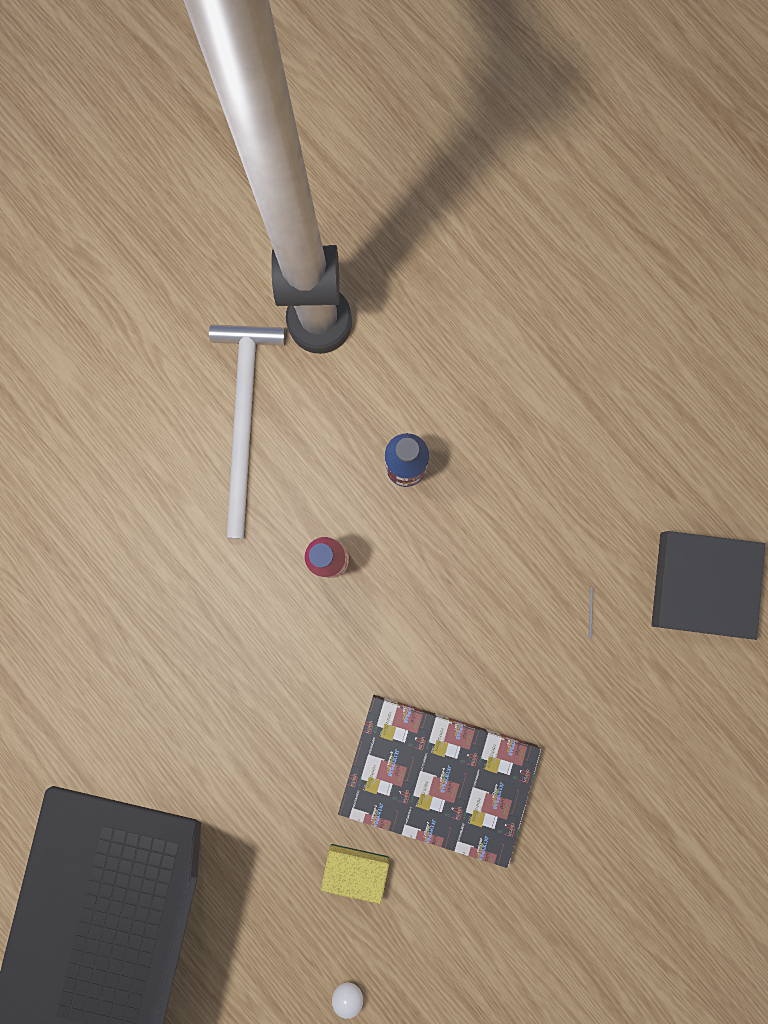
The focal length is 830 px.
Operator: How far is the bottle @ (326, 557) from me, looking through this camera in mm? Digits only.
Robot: 1048
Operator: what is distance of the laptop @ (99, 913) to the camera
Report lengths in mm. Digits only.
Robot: 1165
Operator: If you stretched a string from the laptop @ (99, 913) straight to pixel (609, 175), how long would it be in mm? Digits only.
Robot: 1309
